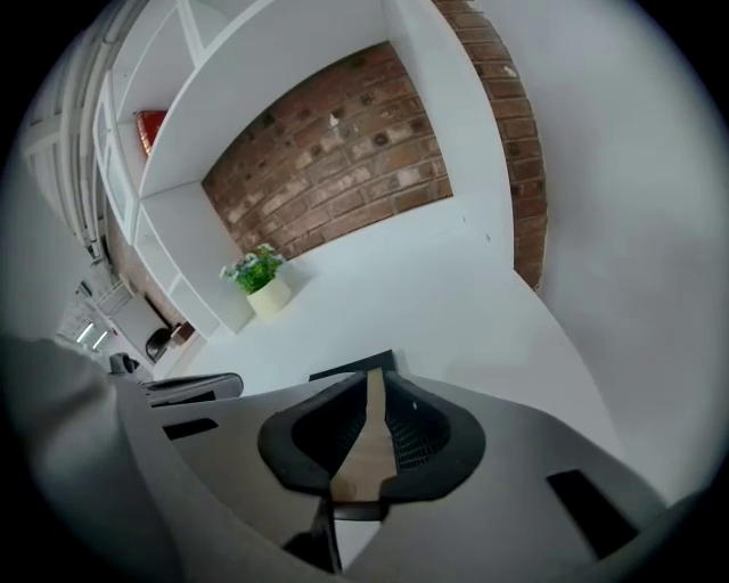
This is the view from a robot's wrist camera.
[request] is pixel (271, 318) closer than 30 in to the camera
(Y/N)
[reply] Y
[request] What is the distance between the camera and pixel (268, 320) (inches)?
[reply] 16.8
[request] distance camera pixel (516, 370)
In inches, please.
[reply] 4.7
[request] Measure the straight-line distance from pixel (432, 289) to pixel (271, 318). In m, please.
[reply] 0.409
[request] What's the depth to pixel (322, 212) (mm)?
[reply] 496
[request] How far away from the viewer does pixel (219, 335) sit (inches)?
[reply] 20.1
